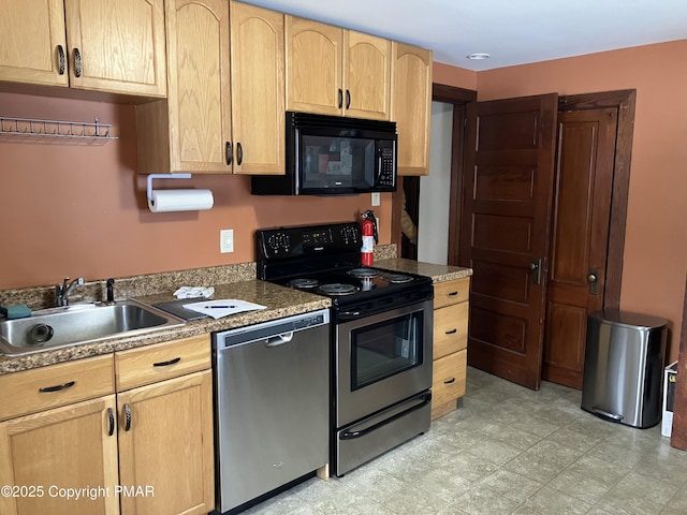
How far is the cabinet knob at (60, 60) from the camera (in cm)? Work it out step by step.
Opposite edges: (60, 45), (62, 75)
Actual size: about 10.8 cm
Size in pixels = sqrt((62 - 60)^2 + (75 - 45)^2) = 30 px
Focal length: about 550 px
Distance from the camera = focal length * actual size / size in pixels = 550 * 10.8 / 30 = 198.0 cm
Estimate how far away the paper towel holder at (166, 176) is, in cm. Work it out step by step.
Opposite edges: (147, 198), (190, 174)
Actual size: about 22.8 cm
Size in pixels = sqrt((190 - 147)^2 + (198 - 174)^2) = 49 px
Distance from the camera = focal length * actual size / size in pixels = 550 * 22.8 / 49 = 255.9 cm
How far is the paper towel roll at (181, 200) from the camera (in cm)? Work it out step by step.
Opposite edges: (148, 201), (213, 199)
Actual size: about 29.8 cm
Size in pixels = sqrt((213 - 148)^2 + (201 - 199)^2) = 65 px
Distance from the camera = focal length * actual size / size in pixels = 550 * 29.8 / 65 = 252.2 cm
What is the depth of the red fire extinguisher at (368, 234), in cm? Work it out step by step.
Opposite edges: (368, 209), (368, 266)
Actual size: about 35.1 cm
Size in pixels = 266 - 209 = 57 px
Distance from the camera = focal length * actual size / size in pixels = 550 * 35.1 / 57 = 338.7 cm
